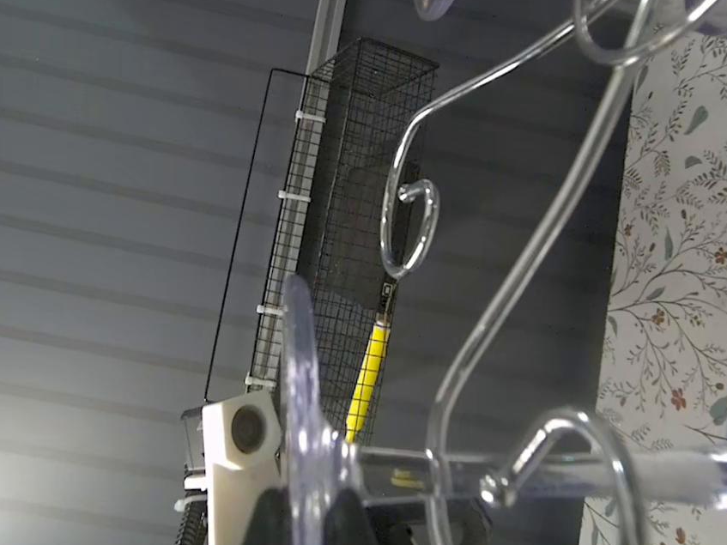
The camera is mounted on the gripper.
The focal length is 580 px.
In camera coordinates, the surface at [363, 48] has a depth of 26.9 inches.
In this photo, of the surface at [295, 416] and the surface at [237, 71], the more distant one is the surface at [237, 71].
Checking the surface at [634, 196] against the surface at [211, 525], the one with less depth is the surface at [211, 525].
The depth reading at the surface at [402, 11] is 27.4 inches.
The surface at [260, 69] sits 26.3 inches from the camera.
